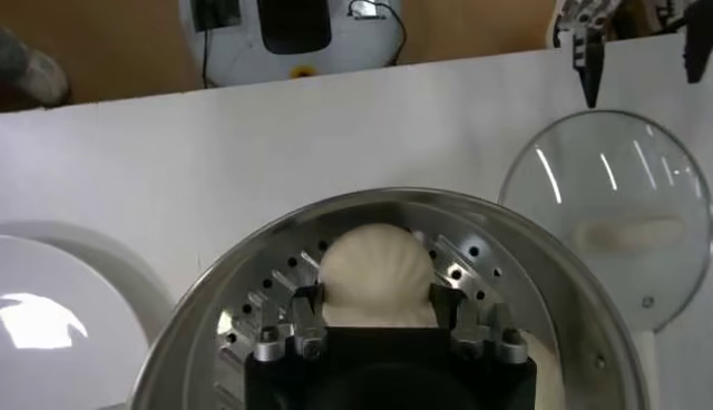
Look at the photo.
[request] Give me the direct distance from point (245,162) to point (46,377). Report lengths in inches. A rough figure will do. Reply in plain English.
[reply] About 12 inches, straight-line.
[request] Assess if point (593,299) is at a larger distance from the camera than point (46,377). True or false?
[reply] False
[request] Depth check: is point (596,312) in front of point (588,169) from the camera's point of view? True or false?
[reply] True
